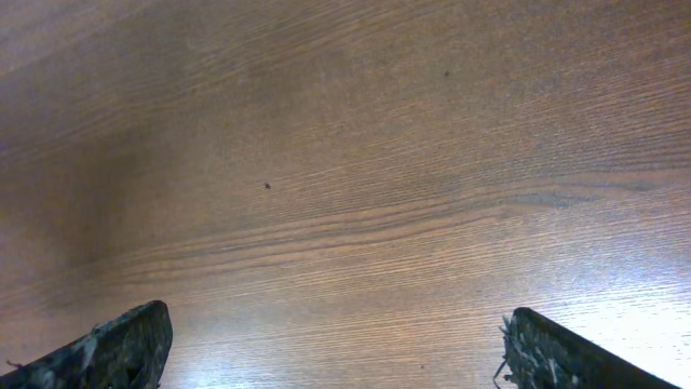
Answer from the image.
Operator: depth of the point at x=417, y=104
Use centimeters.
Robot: 28.4 centimeters
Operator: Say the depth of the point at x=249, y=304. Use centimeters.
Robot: 33.3 centimeters
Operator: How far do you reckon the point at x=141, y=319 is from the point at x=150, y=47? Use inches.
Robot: 13.9 inches
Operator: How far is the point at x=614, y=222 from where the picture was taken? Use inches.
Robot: 9.9 inches
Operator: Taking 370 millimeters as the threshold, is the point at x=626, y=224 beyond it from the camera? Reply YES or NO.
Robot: NO
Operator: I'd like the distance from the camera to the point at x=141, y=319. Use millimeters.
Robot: 82 millimeters
